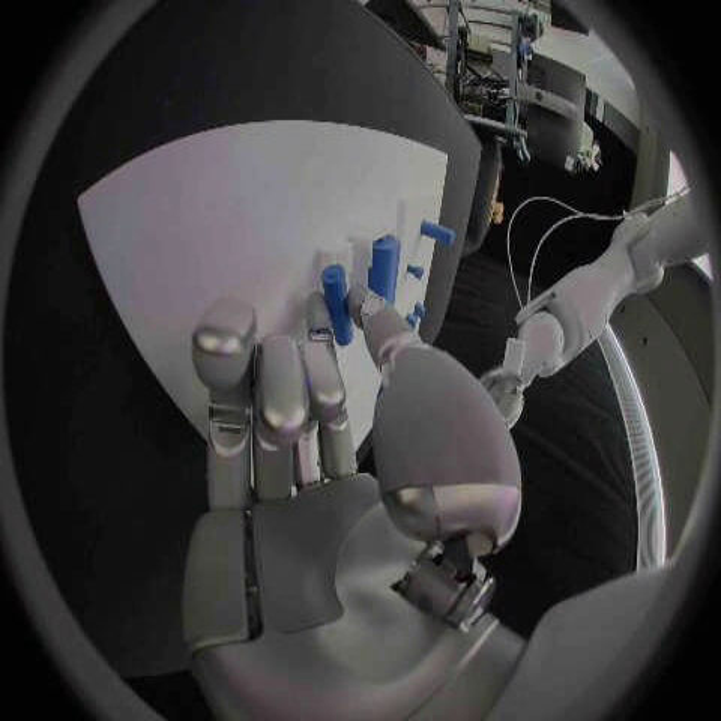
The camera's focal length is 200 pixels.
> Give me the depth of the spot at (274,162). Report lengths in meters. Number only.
0.080
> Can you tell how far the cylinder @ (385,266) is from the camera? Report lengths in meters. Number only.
0.154
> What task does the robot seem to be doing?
It seems to be grasping or placing one of the blue peg-like pieces with its fingers.
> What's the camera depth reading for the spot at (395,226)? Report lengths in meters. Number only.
0.183
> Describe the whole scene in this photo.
A silvery-grey robotic hand reaches over a pale board or tabletop surrounded by dark material, with several blue pieces near its fingertips and along the board's right side. Another pale robot arm with thin looping cables is on the right. Shelving and assorted equipment can be seen in the background at the top right.
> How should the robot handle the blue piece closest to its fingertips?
It should pinch the piece gently between the thumb and a finger, taking care not to bump the other blue pieces nearby.
